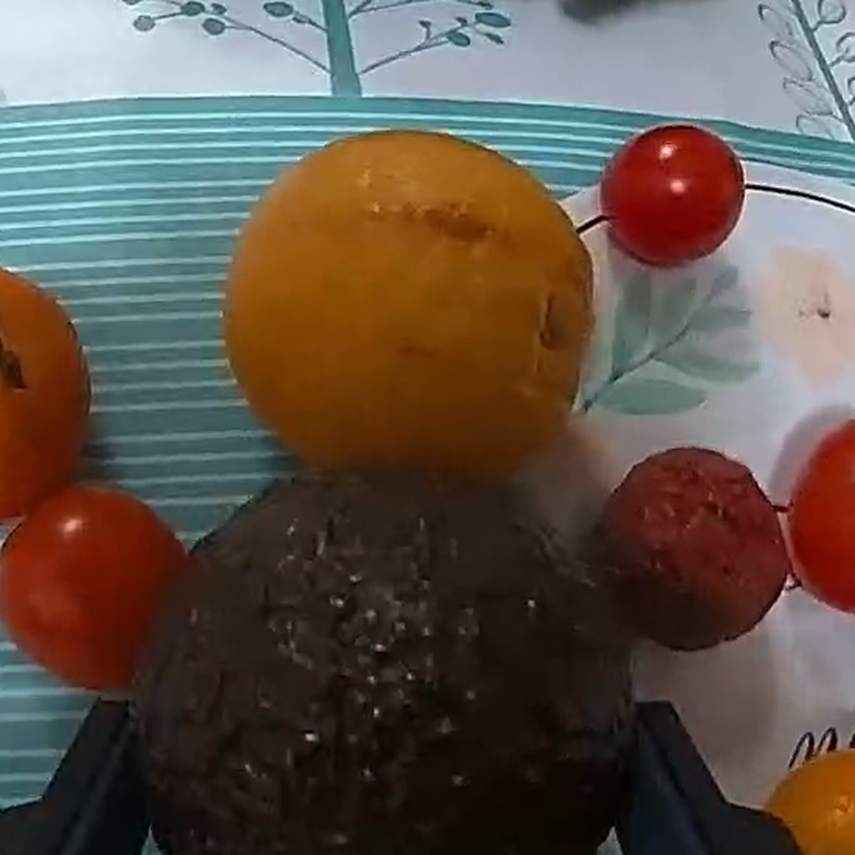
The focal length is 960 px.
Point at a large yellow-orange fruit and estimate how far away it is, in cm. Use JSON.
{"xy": [404, 281], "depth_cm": 11.5}
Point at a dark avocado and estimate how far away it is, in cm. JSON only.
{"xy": [377, 688], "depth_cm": 9.0}
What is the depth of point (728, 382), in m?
0.176
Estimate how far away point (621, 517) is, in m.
0.145
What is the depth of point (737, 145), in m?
0.196
